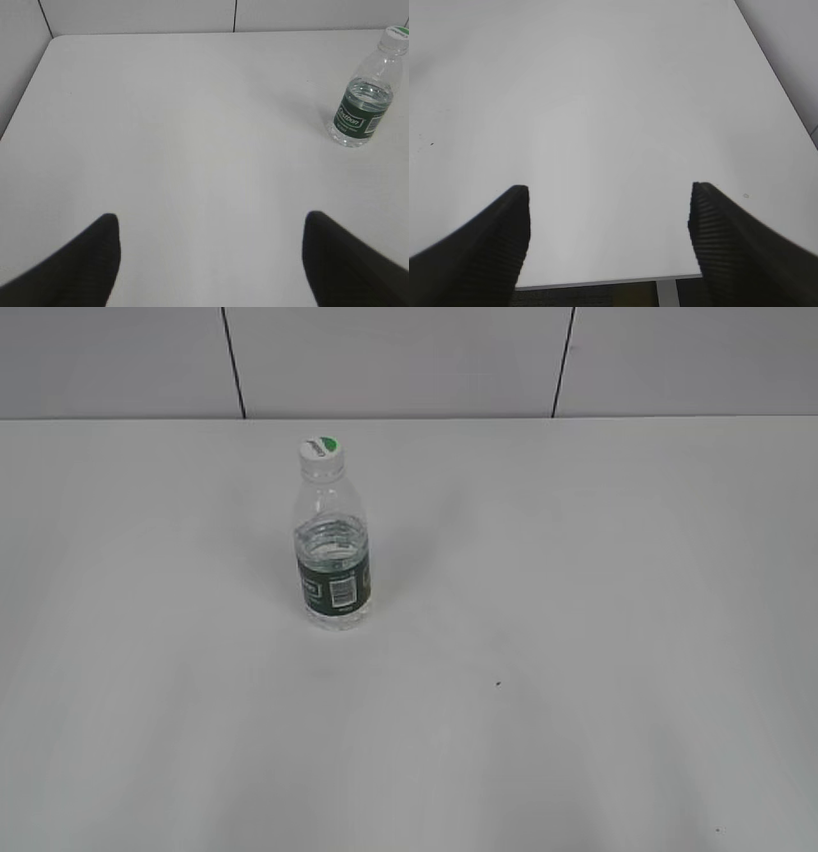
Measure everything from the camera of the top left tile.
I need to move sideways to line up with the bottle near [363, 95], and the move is 0.208 meters right.
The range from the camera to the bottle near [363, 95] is 0.424 meters.
